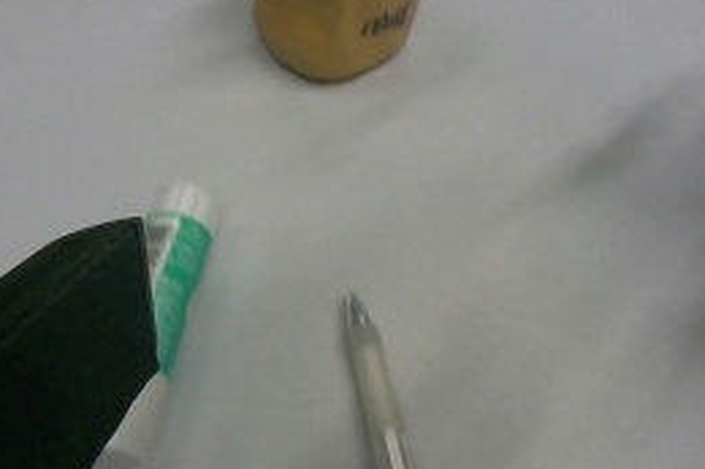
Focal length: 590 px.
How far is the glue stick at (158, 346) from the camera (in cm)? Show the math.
Real size ≈ 9.4 cm
Edge pixels: (138, 463), (186, 185)
Apparent size = √((186 - 138)² + (463 - 185)²) = 282 px
Distance from the camera = focal length × real size / apparent size = 590 × 9.4 / 282 = 19.7 cm
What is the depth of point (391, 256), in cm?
24.0
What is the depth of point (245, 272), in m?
0.23
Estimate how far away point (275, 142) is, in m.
0.27
